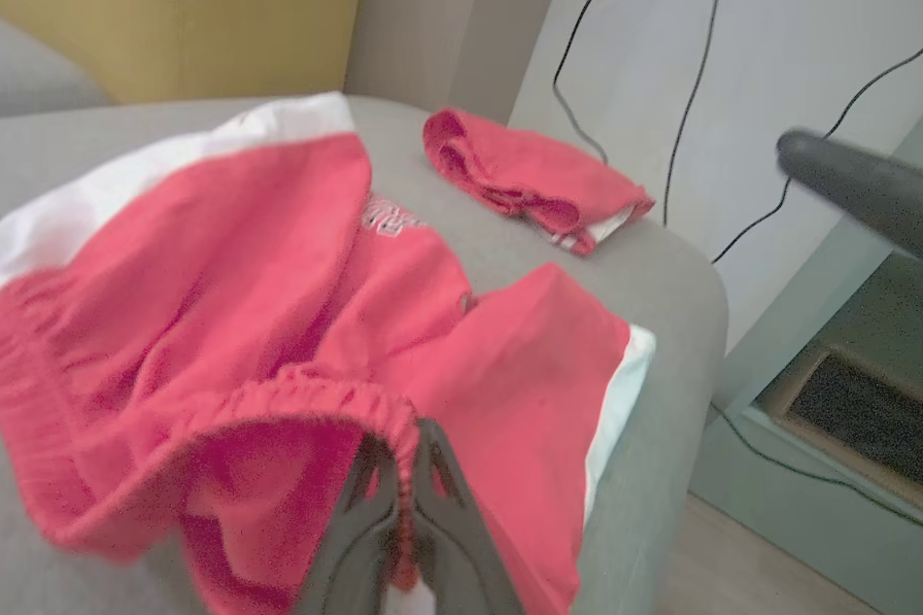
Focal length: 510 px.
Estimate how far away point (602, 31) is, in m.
0.780
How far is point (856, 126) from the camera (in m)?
0.629
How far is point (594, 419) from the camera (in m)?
0.238
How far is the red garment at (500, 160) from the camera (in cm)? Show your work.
Real size ~ 18.4 cm
Endpoints: (427, 121), (620, 225)
Size in pixels = sqrt((620 - 427)**2 + (225 - 121)**2) = 219 px
Distance from the camera = focal length * real size / size in pixels = 510 * 18.4 / 219 = 42.8 cm
